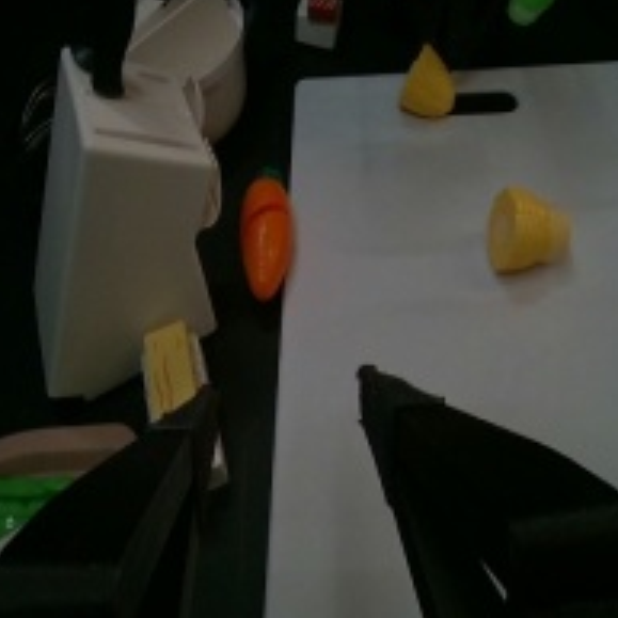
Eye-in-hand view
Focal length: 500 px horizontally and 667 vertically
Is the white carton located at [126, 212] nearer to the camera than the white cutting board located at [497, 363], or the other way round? Going with the white carton.
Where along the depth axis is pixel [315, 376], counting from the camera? Somewhere near 28.7 cm.
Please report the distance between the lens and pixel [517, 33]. About 40.9 cm.
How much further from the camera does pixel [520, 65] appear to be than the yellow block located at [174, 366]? Looks like 12.5 cm.
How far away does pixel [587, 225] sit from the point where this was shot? Estimated at 32.3 cm.
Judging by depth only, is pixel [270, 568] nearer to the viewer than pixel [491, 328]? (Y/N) Y
